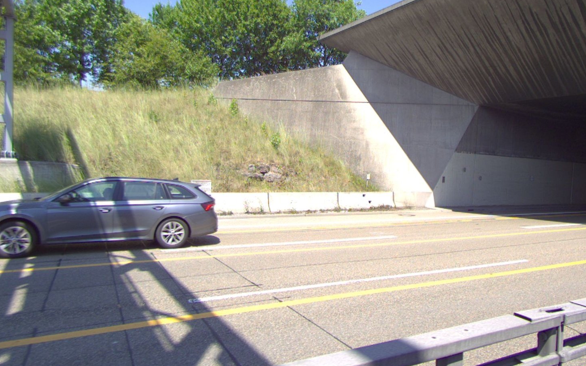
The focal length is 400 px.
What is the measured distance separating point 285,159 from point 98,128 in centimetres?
910

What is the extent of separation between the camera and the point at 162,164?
18492 millimetres

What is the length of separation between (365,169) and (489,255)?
14.3m

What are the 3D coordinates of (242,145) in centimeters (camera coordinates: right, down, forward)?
(-263, -187, 2109)

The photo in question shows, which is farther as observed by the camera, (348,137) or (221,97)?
(221,97)

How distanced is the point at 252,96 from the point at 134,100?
6.70 metres

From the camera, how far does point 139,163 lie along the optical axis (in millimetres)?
18053

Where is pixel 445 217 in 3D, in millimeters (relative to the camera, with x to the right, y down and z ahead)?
(6236, 1348, 15919)

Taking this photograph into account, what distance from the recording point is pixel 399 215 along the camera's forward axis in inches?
658

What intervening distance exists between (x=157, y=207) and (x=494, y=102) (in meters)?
20.8

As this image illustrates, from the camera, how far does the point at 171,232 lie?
8.45 meters

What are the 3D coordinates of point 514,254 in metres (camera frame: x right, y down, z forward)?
(4.68, 1.46, 8.11)

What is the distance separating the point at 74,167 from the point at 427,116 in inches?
708

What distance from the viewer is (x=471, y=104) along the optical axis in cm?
2268

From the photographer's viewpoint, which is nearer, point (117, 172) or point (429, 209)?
point (117, 172)

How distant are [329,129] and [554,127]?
16.3m

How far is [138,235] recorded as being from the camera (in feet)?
26.8

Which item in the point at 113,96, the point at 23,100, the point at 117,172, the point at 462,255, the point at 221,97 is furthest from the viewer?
the point at 221,97

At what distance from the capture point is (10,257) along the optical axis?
24.4 feet

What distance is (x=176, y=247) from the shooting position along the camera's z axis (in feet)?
27.7

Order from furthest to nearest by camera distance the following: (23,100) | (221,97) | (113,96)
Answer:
(221,97) → (113,96) → (23,100)

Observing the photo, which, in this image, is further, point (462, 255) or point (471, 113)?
point (471, 113)

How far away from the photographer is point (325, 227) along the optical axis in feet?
40.6
